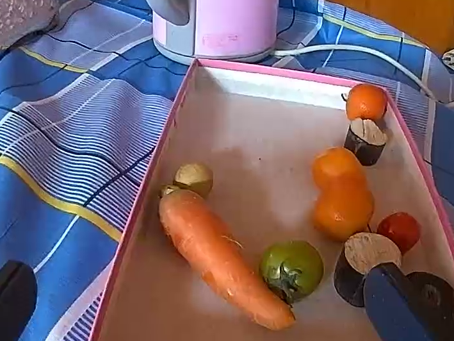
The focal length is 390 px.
what is distance of the tomato at (400, 226) to the camera
Give it in cm.
Answer:
21 centimetres
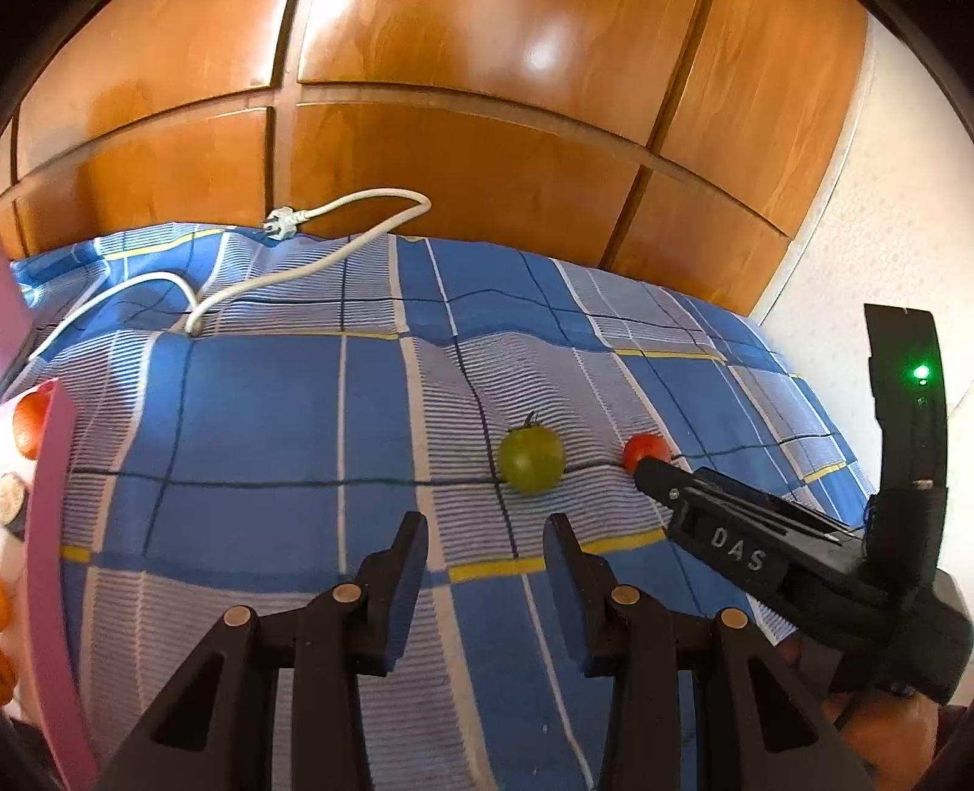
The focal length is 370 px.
what is distance of the red tomato at (640, 446) to the camera
Give it in cm.
Answer:
20 centimetres
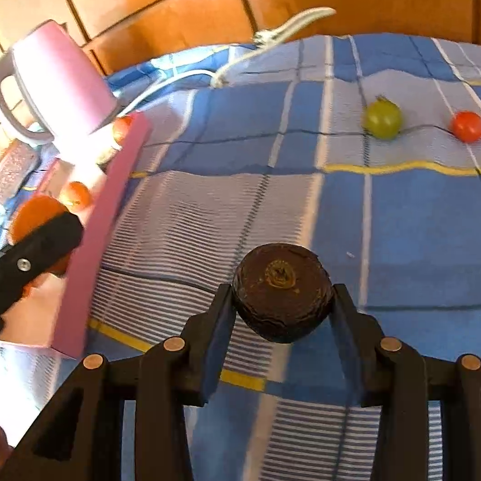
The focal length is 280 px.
what is distance of the pink kettle to the camera
Give it in cm.
Answer:
32 centimetres
